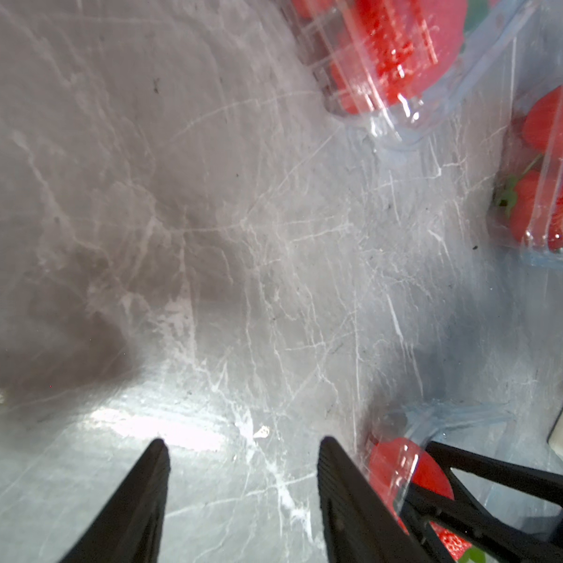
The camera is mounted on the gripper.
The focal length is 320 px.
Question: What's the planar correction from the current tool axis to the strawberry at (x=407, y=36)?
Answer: Roughly 5 centimetres to the right and 11 centimetres up.

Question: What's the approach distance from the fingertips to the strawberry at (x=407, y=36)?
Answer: Estimated 5 centimetres.

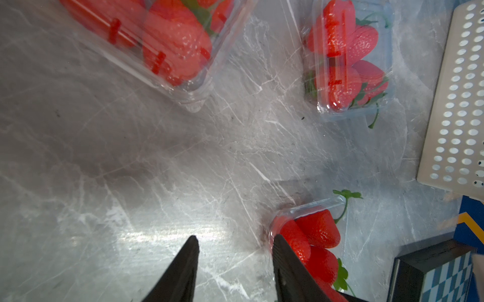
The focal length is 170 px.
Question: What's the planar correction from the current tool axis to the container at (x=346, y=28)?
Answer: Roughly 9 centimetres to the right and 11 centimetres up.

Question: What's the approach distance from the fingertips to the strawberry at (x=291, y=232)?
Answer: Estimated 5 centimetres.

